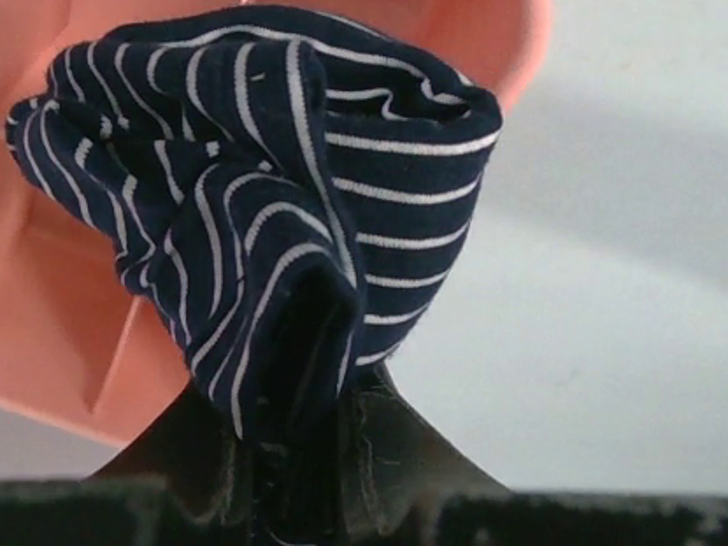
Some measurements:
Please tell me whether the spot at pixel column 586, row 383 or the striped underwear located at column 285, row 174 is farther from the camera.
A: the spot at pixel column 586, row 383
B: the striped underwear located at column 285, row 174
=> A: the spot at pixel column 586, row 383
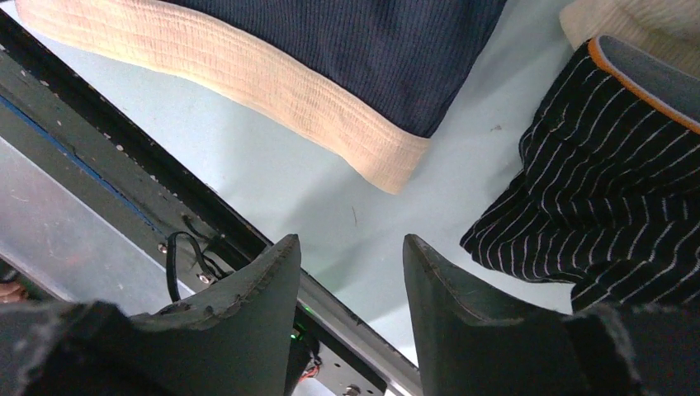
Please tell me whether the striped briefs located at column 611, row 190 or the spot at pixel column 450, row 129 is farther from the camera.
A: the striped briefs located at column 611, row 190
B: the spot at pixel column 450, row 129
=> B: the spot at pixel column 450, row 129
